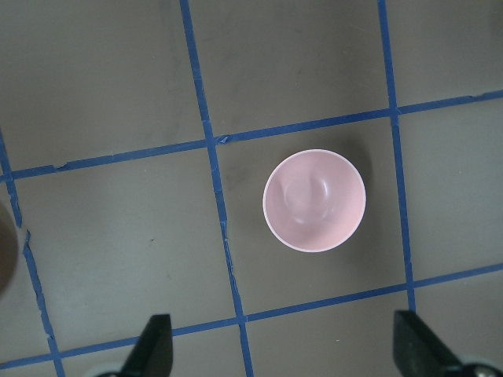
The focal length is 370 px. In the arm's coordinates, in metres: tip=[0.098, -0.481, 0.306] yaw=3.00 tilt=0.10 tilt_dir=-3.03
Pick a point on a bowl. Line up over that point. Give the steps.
Bowl: at (313, 203)
Going straight down, the gripper lands at: (242, 216)
Gap right in the picture ≈ 0.091 m
Gap up in the picture ≈ 0.014 m
Picture right, in the arm's axes = (cos(yaw), sin(yaw)) = (cos(3.00), sin(3.00)) = (-0.990, 0.141)
Picture up, in the arm's axes = (-sin(yaw), cos(yaw)) = (-0.141, -0.990)
Move = gap right * picture right + gap up * picture up = 0.091 * (-0.990, 0.141) + 0.014 * (-0.141, -0.990) = (-0.092, -0.001) m
Goal = tip + move = (0.098, -0.481) + (-0.092, -0.001) = (0.006, -0.482) m
Distance to move = sqrt((-0.092)^2 + (-0.001)^2) = 0.092 m
Lined up already (within 0.02 m)? 0.092 >= 0.02, so no
